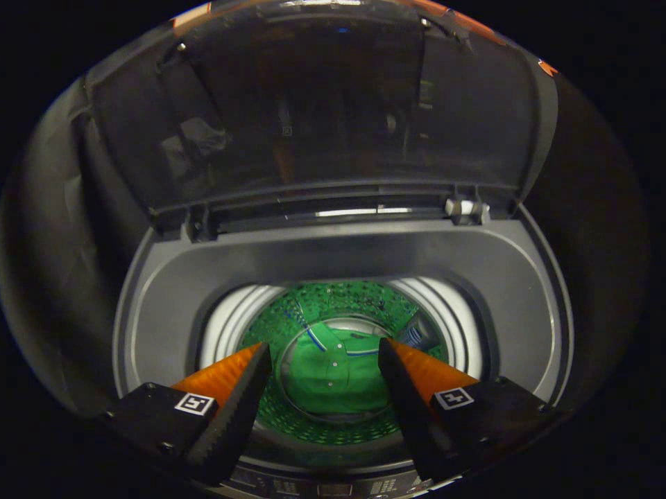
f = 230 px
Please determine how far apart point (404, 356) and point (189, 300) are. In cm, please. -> ~17.1 cm
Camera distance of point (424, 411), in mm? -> Roughly 63 mm from the viewpoint.
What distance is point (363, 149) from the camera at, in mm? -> It's about 137 mm away.
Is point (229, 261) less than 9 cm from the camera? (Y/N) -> N.
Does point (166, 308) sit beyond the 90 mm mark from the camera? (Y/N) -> Y.
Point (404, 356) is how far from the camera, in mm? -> 117 mm.
